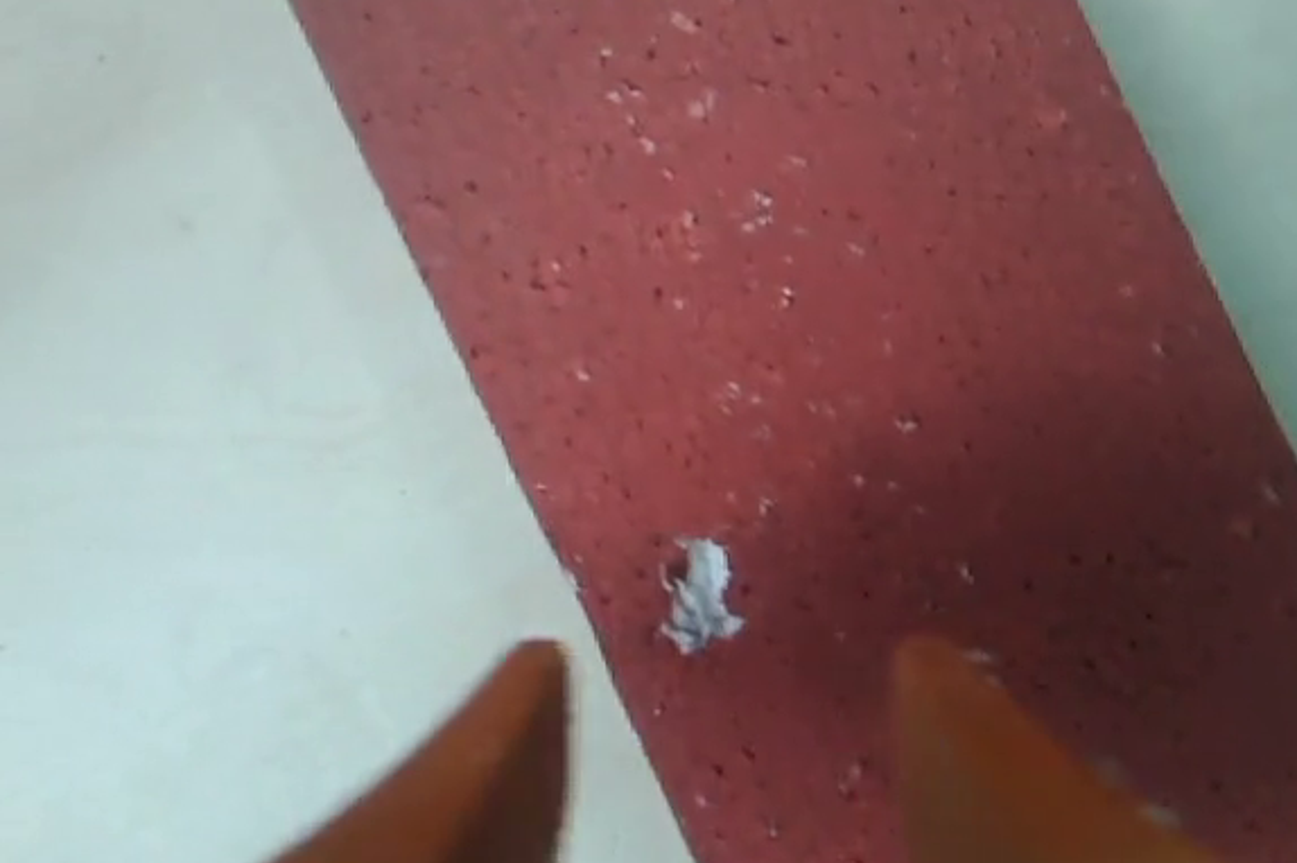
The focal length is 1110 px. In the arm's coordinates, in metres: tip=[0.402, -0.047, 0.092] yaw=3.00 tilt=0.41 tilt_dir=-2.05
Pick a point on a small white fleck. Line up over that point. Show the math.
Small white fleck: at (699, 595)
Where the gripper would land: (684, 650)
Offset right in the picture ≈ 0.002 m
Offset up in the picture ≈ 0.008 m
Picture right, in the arm's axes = (cos(yaw), sin(yaw)) = (cos(3.00), sin(3.00)) = (-0.990, 0.141)
Picture up, in the arm's axes = (-sin(yaw), cos(yaw)) = (-0.141, -0.990)
Move = offset right · picture right + offset up · picture up = 0.002 · (-0.990, 0.141) + 0.008 · (-0.141, -0.990) = (-0.003, -0.008) m
Goal = tip + move = (0.402, -0.047) + (-0.003, -0.008) = (0.399, -0.055) m
Distance to move = √((-0.003)² + (-0.008)²) = 0.009 m
Lined up to begin with (within 0.02 m)? 0.009 < 0.02, so yes
